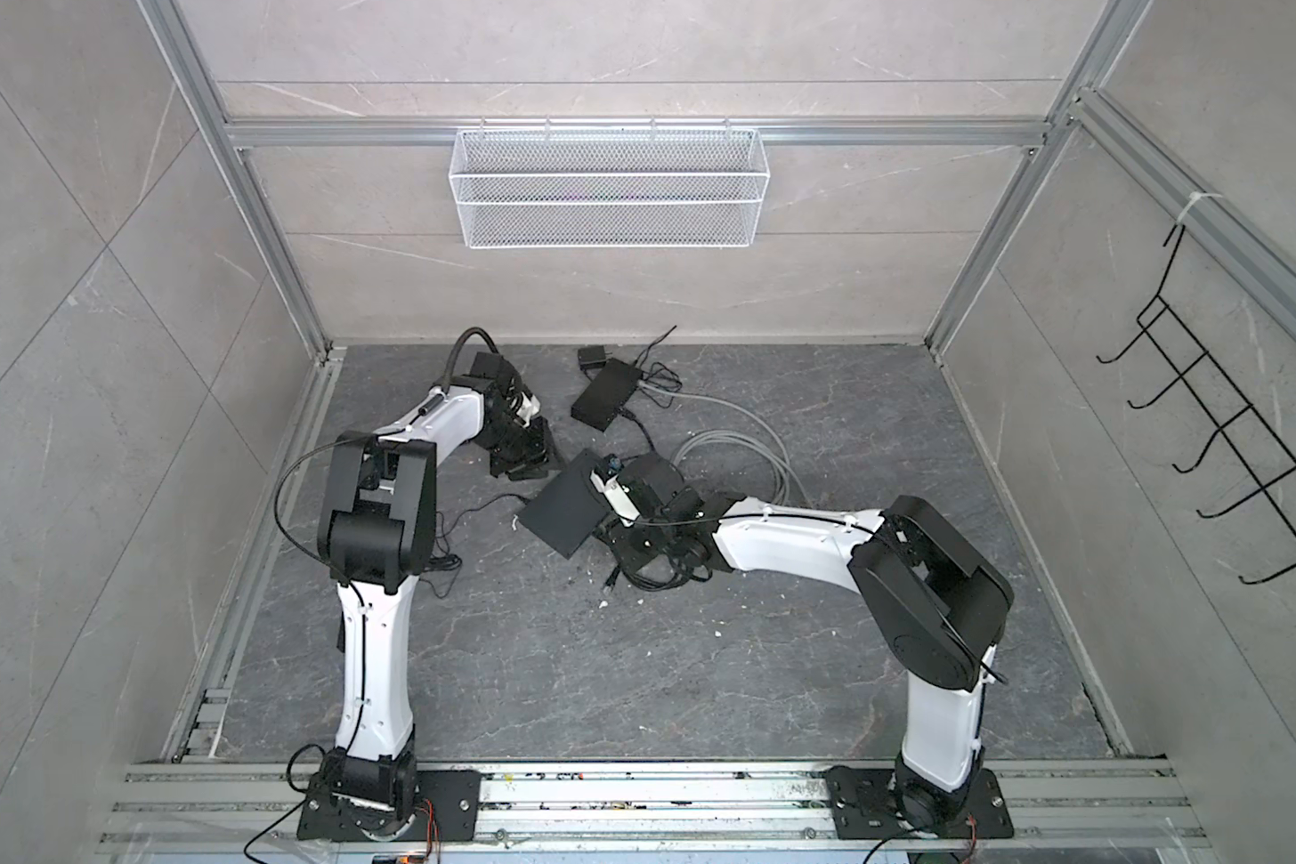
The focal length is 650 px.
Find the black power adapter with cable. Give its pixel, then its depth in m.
(591, 358), 1.200 m
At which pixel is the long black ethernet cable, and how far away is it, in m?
(622, 409), 1.123 m
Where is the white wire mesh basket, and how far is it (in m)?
(503, 199), 0.959 m
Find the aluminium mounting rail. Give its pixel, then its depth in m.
(155, 806), 0.757 m
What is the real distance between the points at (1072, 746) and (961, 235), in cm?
76.7
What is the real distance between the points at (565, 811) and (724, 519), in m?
0.402
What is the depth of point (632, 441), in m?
1.090
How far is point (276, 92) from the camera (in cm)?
91.2
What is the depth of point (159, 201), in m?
0.823
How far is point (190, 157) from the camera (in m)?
0.893
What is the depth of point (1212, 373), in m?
0.724
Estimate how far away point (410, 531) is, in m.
0.588
